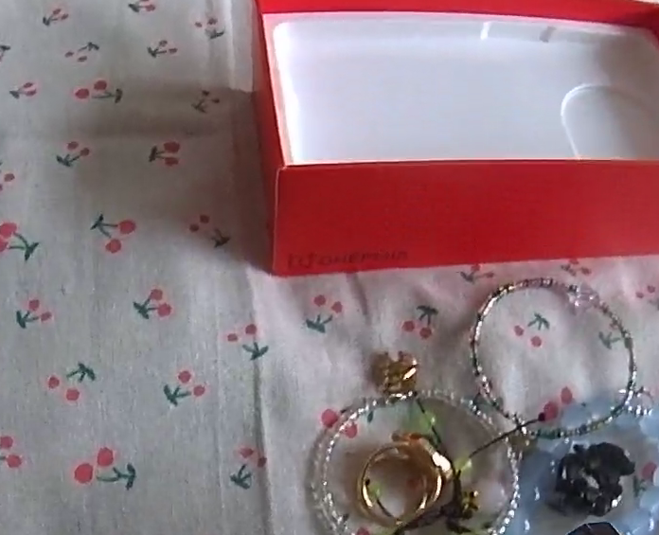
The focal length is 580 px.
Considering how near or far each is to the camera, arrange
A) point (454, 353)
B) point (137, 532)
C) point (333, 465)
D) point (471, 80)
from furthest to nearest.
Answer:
point (471, 80), point (454, 353), point (333, 465), point (137, 532)

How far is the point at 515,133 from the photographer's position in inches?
9.75

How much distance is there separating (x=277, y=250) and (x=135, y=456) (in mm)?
81

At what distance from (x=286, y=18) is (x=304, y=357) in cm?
12.8

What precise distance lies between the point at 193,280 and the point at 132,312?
0.077ft

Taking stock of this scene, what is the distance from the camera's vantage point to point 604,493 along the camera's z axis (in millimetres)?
207

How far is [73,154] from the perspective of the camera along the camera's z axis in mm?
252

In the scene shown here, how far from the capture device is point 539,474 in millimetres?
215

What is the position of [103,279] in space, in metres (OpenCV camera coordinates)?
(-0.075, 0.004, 0.226)

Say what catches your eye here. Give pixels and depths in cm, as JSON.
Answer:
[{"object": "red box", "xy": [497, 223], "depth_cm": 23.4}]

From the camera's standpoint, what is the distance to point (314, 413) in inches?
8.62

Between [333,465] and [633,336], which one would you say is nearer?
[333,465]

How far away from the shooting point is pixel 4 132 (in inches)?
9.96

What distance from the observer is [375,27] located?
0.260m

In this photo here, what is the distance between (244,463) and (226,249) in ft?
0.249

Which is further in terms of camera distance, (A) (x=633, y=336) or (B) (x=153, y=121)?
(B) (x=153, y=121)

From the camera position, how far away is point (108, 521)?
191mm

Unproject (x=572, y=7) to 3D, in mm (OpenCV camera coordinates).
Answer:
(103, -110, 269)
